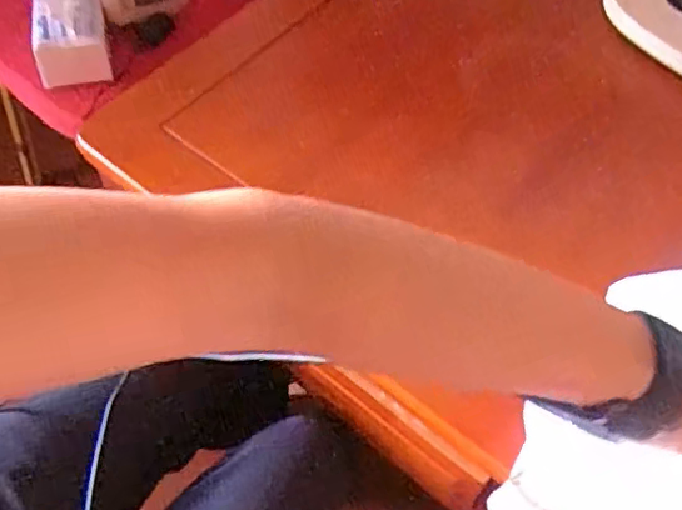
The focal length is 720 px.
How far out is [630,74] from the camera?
793 mm

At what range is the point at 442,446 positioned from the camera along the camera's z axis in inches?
24.75

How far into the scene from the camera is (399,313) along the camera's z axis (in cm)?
31.2

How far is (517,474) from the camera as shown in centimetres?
50.7

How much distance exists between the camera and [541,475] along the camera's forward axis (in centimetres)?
49.5

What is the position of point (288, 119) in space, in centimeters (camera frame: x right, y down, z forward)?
(-6.4, -16.0, 84.5)

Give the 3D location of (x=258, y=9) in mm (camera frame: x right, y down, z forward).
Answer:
(-98, -286, 833)

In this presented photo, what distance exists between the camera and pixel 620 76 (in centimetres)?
79.4

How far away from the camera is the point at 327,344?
310 mm

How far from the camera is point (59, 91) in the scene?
91.2 cm

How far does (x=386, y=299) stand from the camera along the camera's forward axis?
306 millimetres
